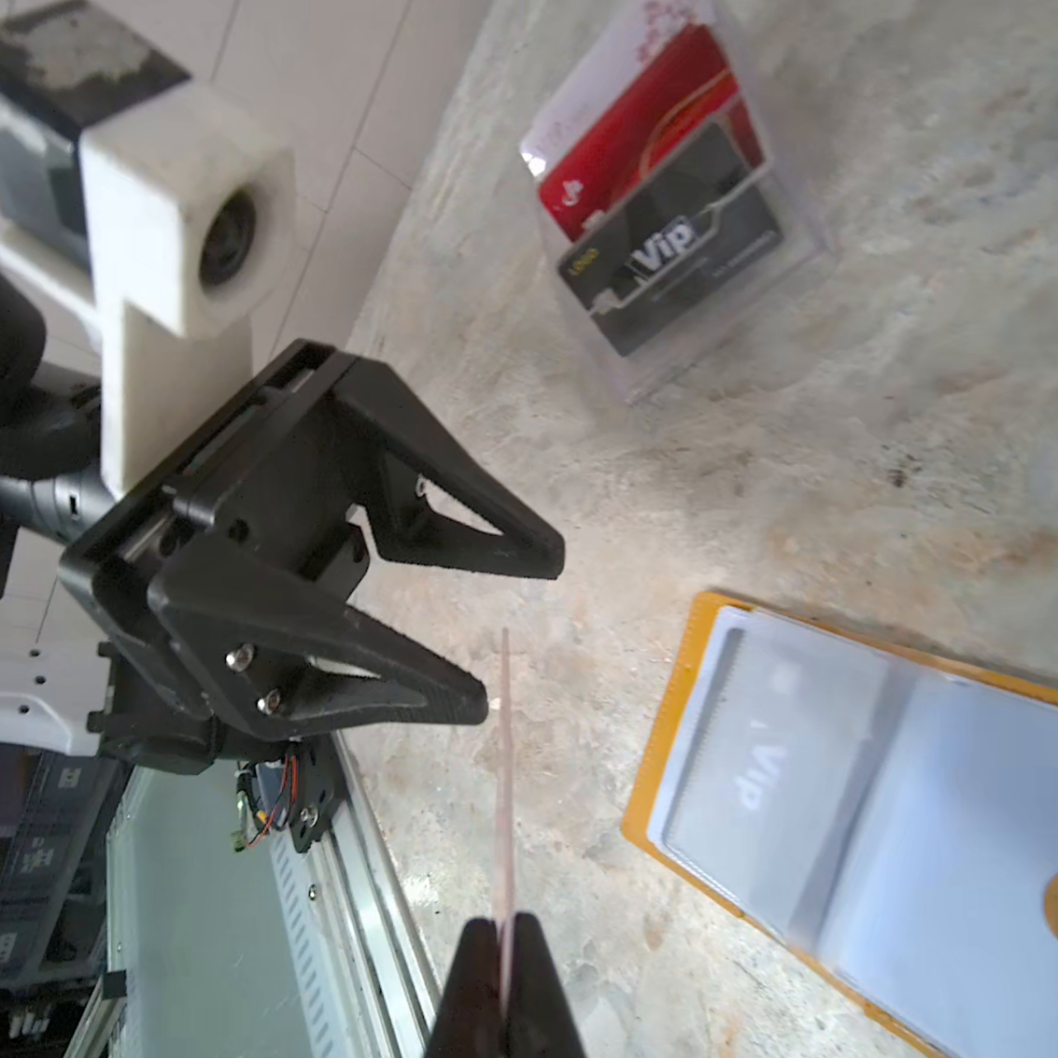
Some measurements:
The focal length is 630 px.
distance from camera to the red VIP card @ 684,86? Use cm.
25.7
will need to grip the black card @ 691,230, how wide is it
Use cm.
5.4
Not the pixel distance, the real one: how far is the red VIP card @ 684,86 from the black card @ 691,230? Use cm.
5.0
